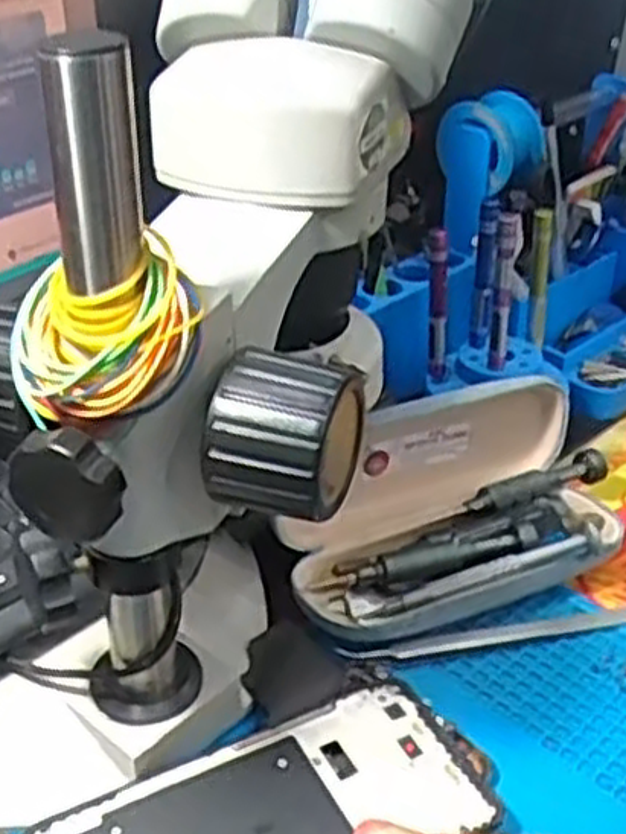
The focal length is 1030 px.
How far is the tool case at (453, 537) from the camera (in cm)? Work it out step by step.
Endpoints: (291, 583), (605, 458)
True span: about 15.8 cm
Span in the image = sqrt((605 - 291)^2 + (583 - 458)^2) = 338 px
Distance = focal length * true span / span in the image = 1030 * 15.8 / 338 = 48.1 cm
